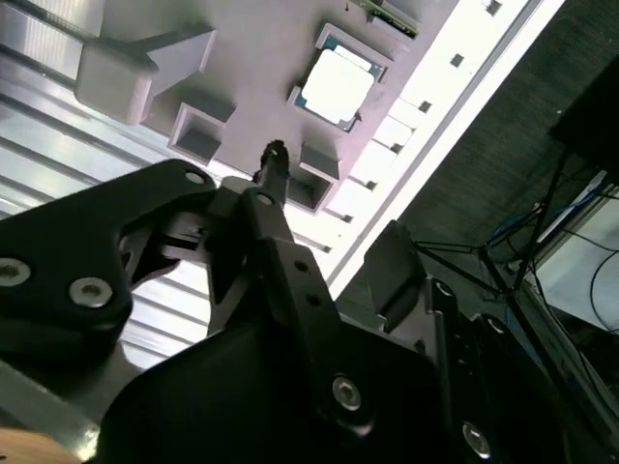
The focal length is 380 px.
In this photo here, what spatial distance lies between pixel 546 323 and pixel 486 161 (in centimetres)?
51.0

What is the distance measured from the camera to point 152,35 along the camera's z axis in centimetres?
27.8

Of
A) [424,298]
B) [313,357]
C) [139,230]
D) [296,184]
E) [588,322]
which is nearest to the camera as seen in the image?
[313,357]

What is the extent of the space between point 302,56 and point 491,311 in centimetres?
152.2

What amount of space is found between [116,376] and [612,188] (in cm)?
135.9

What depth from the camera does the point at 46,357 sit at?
6.1 cm

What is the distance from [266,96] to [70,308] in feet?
0.868

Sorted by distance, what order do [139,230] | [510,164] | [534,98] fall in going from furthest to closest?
1. [510,164]
2. [534,98]
3. [139,230]

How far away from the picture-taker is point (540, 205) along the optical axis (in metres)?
1.252

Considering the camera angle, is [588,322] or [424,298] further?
[588,322]

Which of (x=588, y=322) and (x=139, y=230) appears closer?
(x=139, y=230)

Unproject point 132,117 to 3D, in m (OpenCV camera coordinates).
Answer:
(-0.079, -0.050, 0.171)

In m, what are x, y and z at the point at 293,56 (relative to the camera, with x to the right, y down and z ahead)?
(-0.011, -0.128, 0.283)

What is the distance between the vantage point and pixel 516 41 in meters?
0.277

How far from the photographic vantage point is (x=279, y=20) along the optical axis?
271 millimetres

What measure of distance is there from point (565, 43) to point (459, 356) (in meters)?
1.251

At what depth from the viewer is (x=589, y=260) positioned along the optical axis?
122.7cm

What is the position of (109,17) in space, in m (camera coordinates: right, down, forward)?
(-0.144, -0.153, 0.274)

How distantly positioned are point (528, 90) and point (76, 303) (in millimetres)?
1287

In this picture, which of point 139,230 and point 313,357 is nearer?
point 313,357

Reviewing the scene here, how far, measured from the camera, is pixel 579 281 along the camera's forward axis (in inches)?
50.21

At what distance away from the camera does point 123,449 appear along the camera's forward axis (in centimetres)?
5.0

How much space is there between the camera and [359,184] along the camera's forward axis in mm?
346
